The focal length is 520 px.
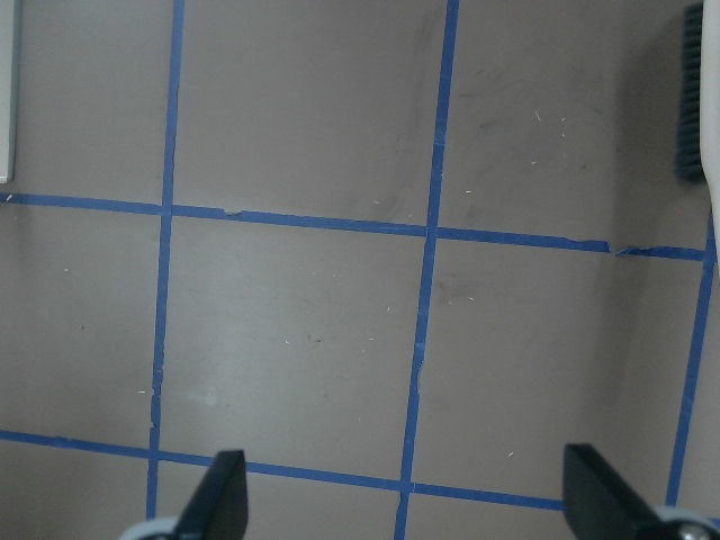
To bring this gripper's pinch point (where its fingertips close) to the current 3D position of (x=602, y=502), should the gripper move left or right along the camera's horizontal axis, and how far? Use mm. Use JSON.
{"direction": "right", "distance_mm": 44}

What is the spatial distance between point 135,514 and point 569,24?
60.6cm

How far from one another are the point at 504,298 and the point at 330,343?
6.39 inches

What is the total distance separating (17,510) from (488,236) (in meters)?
0.543

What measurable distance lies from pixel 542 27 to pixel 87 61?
0.405 metres

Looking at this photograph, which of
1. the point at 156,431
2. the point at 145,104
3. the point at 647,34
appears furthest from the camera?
the point at 156,431

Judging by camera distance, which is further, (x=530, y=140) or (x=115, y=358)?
(x=115, y=358)

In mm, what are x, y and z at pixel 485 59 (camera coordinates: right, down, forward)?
(105, -181, 444)

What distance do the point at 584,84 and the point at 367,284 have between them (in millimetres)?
250

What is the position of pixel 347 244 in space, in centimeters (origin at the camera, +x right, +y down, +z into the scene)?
(-1.3, -2.4, 47.1)

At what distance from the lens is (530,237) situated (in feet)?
1.493

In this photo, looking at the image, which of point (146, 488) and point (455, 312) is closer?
point (455, 312)

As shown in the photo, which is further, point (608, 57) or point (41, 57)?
point (41, 57)

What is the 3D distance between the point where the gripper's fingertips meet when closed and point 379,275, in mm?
315

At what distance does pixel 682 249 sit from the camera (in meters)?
0.444

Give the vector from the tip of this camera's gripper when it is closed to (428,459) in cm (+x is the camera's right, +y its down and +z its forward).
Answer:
(4.9, 11.6, 32.3)

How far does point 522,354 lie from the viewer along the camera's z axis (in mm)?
466

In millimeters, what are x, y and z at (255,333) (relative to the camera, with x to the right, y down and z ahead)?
(-98, 58, 487)

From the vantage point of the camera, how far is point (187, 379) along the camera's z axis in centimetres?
49.8

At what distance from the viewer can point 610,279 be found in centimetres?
45.2

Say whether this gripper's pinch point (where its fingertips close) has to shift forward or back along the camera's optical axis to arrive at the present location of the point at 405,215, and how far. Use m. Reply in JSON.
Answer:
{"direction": "forward", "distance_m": 0.303}

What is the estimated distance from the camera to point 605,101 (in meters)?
0.438

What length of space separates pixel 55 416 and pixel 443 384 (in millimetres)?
382

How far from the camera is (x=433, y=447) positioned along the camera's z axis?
18.98 inches

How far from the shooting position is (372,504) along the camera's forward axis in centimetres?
49.3

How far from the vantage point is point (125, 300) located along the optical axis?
49.6 centimetres

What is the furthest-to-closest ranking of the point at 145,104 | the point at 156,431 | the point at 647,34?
the point at 156,431 → the point at 145,104 → the point at 647,34
